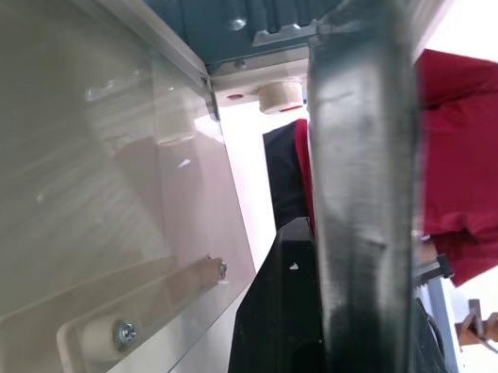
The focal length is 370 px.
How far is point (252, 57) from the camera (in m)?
0.271
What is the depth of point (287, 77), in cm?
28.6
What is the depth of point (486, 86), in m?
0.887
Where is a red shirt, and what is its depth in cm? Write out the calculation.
Location: (489, 189)
Endpoints: (482, 61), (491, 268)
Span in the image = sqrt((491 - 482)**2 + (268 - 61)**2) = 207 px
Physical span ~ 50.8 cm
Distance from the camera = focal length * physical span / span in the image = 370 * 50.8 / 207 = 90.8 cm
